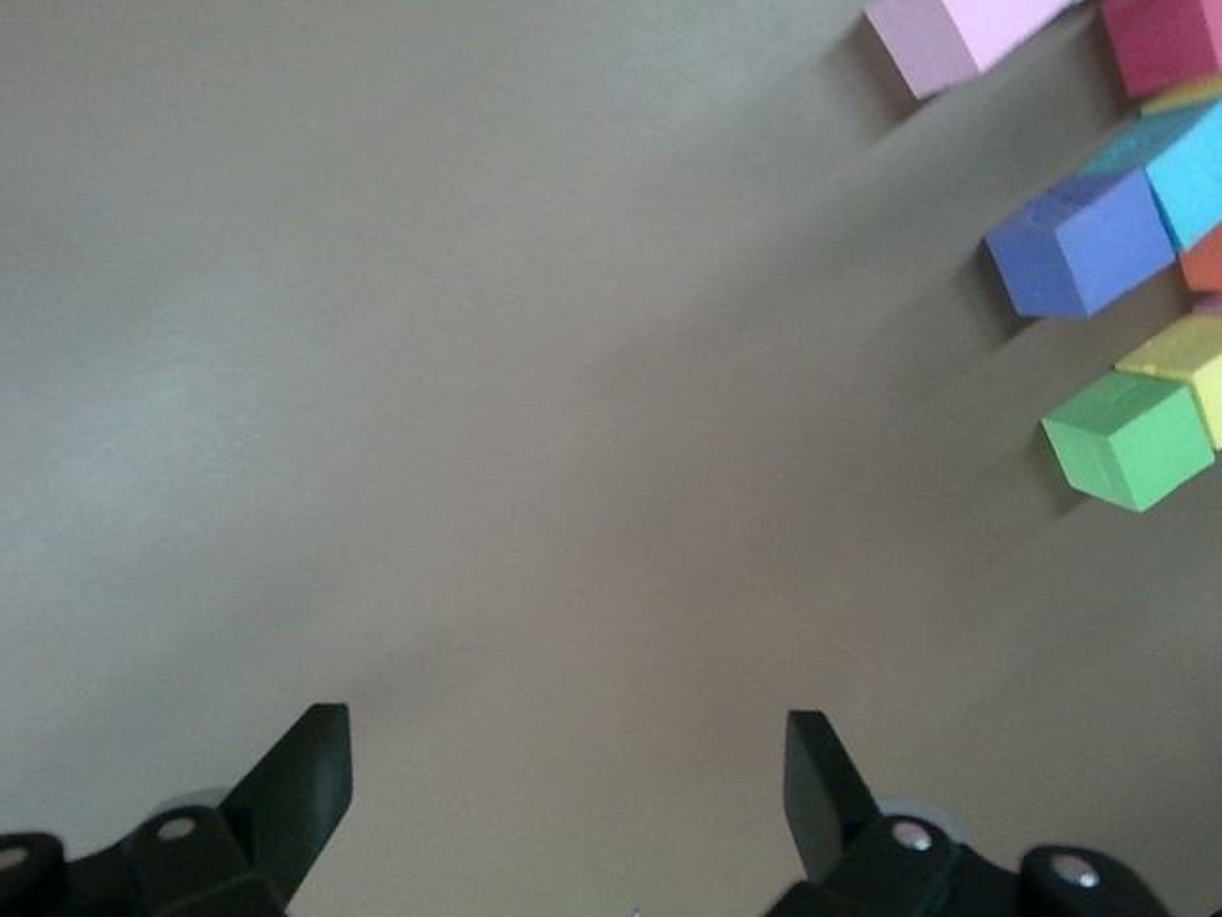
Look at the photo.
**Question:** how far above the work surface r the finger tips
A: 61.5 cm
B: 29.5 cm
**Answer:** B

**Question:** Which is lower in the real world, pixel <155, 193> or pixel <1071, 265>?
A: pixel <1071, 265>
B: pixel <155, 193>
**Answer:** B

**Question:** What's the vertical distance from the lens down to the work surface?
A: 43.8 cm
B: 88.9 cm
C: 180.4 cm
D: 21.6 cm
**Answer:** A

